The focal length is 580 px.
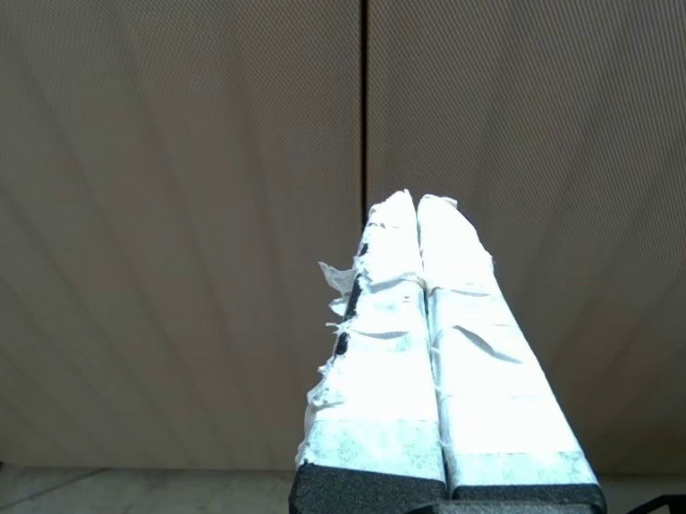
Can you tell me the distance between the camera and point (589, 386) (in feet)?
1.588

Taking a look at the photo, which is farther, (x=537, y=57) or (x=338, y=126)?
(x=338, y=126)

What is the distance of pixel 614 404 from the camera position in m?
0.512

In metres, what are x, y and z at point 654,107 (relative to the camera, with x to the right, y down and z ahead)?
(0.137, -0.066, 0.251)

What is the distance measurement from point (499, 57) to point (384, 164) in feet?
0.247

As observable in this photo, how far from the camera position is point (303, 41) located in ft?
0.764

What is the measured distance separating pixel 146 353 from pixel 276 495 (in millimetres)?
350

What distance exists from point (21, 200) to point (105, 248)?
0.170 ft

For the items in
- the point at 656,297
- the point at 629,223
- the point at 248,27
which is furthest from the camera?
the point at 656,297

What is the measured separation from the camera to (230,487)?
72.3 centimetres

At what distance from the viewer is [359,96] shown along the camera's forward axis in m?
0.253

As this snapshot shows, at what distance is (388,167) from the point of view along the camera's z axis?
28.5 centimetres

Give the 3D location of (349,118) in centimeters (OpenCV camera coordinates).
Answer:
(0.3, -6.2, 26.3)

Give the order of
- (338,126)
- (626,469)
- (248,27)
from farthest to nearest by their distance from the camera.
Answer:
(626,469)
(338,126)
(248,27)

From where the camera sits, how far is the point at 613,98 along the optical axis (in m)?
0.248

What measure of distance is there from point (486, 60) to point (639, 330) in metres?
0.265

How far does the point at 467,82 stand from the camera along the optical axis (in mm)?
244

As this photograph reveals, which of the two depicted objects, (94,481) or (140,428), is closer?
(140,428)

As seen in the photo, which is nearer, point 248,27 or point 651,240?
point 248,27

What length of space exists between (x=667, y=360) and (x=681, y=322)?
0.060 metres

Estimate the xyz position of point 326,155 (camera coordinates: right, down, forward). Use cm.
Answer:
(-0.8, -4.9, 28.1)

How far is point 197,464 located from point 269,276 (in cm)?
40.8

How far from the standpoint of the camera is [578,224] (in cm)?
31.5
